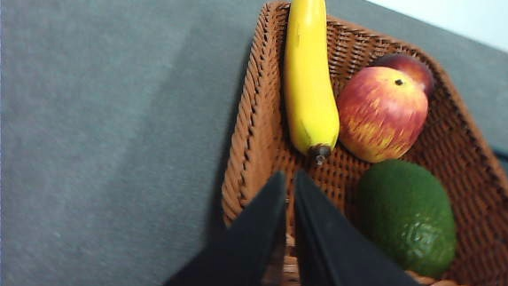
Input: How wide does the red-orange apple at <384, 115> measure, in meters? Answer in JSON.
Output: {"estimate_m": 0.075}
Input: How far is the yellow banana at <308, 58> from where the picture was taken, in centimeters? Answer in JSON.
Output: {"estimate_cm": 33.8}
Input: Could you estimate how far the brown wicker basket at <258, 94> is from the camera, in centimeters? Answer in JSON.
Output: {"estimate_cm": 25.7}
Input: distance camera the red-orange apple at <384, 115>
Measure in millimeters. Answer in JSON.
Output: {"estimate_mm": 297}
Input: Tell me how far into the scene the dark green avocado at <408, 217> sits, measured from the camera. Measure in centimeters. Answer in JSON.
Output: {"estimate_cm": 22.5}
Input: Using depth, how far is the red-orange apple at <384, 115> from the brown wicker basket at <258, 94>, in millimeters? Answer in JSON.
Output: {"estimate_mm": 99}
